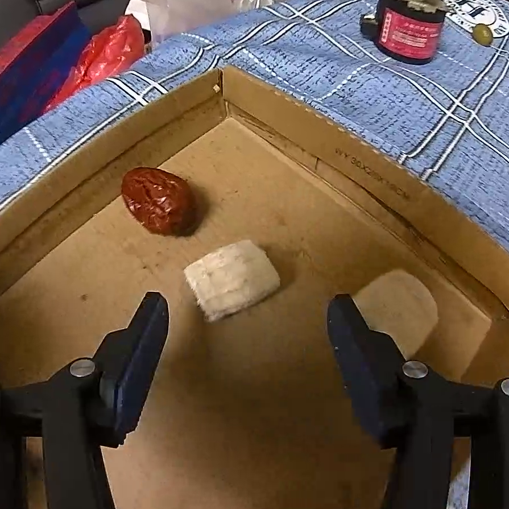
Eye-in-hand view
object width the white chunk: 3 cm
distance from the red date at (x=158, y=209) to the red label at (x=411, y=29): 23 cm
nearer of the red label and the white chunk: the white chunk
